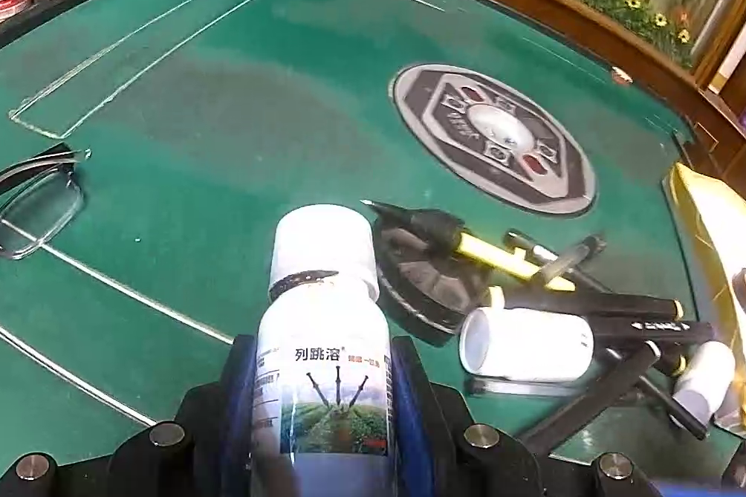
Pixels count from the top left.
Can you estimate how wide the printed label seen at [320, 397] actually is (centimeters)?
3.0 centimeters, roughly.

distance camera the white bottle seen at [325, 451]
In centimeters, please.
Close to 8.7 centimeters.

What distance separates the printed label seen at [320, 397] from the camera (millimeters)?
I'd say 92 millimeters.

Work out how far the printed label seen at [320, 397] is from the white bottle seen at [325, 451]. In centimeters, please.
My estimate is 1.2 centimeters.

